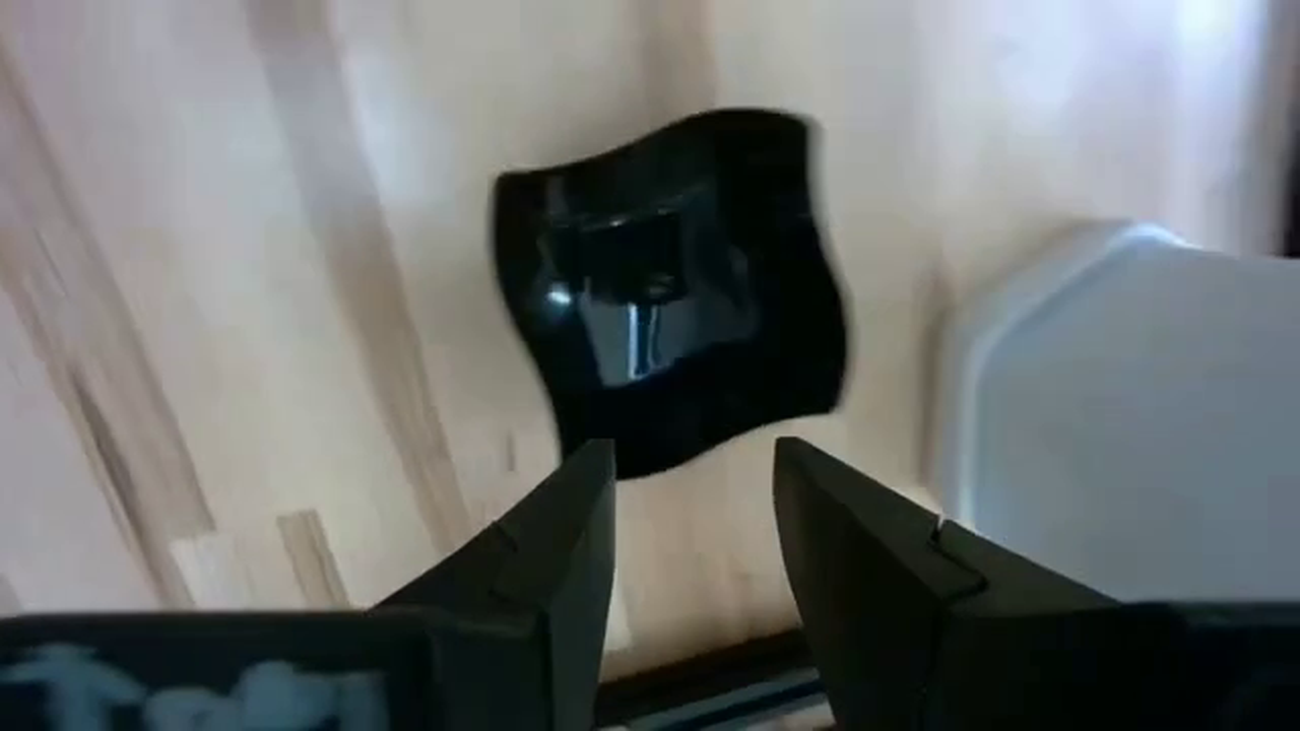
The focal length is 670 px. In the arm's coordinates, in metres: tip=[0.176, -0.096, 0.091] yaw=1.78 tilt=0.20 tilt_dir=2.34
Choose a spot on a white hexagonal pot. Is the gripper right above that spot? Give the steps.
White hexagonal pot: at (1110, 407)
Going straight down, the gripper lands at: (635, 357)
Error right in the picture ≈ 0.118 m
Error up in the picture ≈ -0.008 m
Picture right, in the arm's axes = (cos(yaw), sin(yaw)) = (cos(1.78), sin(1.78)) = (-0.208, 0.978)
Picture up, in the arm's axes = (-sin(yaw), cos(yaw)) = (-0.978, -0.208)
Move = error right * picture right + error up * picture up = 0.118 * (-0.208, 0.978) + (-0.008) * (-0.978, -0.208) = (-0.017, 0.117) m
Target = tip + move = (0.176, -0.096) + (-0.017, 0.117) = (0.159, 0.021) m
Length of the move = sqrt((-0.017)^2 + 0.117^2) = 0.118 m
Lined up (within 0.02 m)? 0.118 >= 0.02, so no
